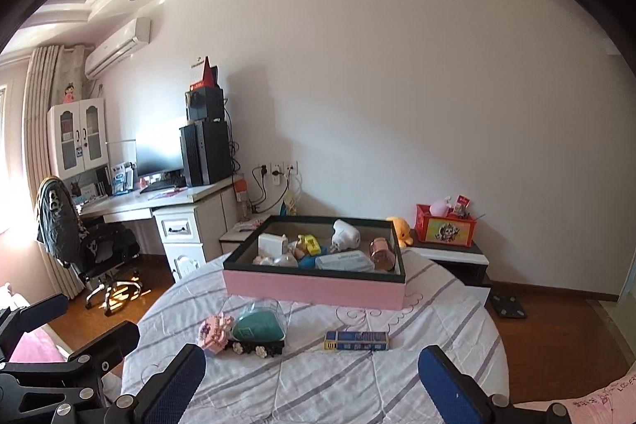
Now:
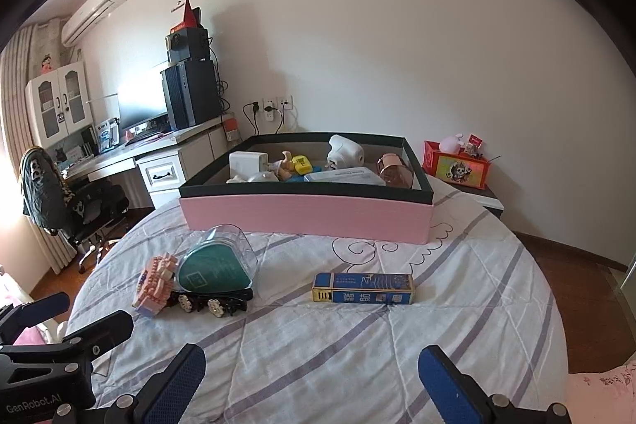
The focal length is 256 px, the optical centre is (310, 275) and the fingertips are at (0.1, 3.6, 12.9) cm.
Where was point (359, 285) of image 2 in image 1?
[353, 339]
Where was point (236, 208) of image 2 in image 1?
[267, 283]
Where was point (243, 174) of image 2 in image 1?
[270, 254]
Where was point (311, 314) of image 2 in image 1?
[323, 356]
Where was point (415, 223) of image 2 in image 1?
[393, 296]
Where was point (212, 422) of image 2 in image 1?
[264, 419]
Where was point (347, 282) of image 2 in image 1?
[346, 337]
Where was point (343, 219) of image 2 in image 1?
[343, 294]
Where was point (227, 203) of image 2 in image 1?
[259, 278]
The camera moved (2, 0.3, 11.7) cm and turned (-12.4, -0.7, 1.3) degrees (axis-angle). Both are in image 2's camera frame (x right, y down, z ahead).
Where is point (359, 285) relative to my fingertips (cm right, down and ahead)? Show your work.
In image 1: (353, 339)
Lens distortion: small
Without the rotation = (353, 339) rotated by (12.4, 0.7, -1.3) degrees = (356, 281)
Parallax in y = 281 - 285 = -4 px, too small to triangulate
Depth ≈ 19.1 cm
Right of the camera = (x - centre x) × depth / focal length = (359 - 310) × 19.1 / 256 = 3.7 cm
Down from the camera = (y - centre y) × depth / focal length = (285 - 275) × 19.1 / 256 = 0.7 cm
From the fingertips = (right, down, depth) - fingertips = (3.7, 0.7, 19.1) - (0.1, 3.6, 12.9) = (3.6, -2.9, 6.2) cm
Would closing now pinch that exact spot? no
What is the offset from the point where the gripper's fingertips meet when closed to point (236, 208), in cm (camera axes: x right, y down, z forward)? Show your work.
In image 1: (267, 283)
Lens distortion: too large to triangulate
Depth ≈ 26.2 cm
Right of the camera ≈ -7.9 cm
Down from the camera ≈ -7.2 cm
From the fingertips = (right, down, depth) - fingertips = (-7.9, -7.2, 26.2) - (0.1, 3.6, 12.9) = (-8.0, -10.8, 13.3) cm
Would closing now pinch that exact spot? no
